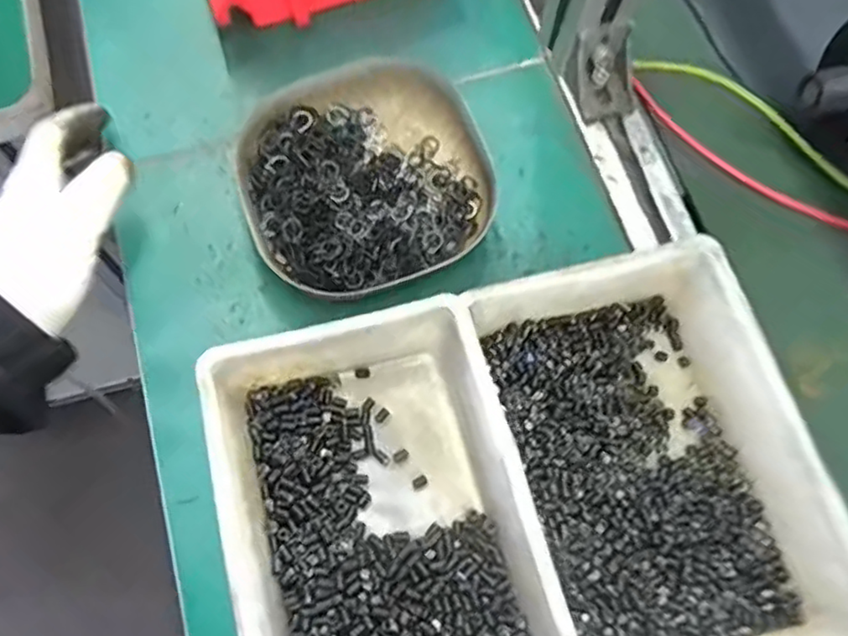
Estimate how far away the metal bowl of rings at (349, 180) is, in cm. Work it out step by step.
Endpoints: (244, 217), (480, 136)
Physical span ≈ 15.3 cm
Span in pixels = √((480 − 244)² + (217 − 136)²) = 250 px
Focal length ≈ 660 px
Depth = focal length × physical span ÷ span in pixels = 660 × 15.3 ÷ 250 = 40.4 cm
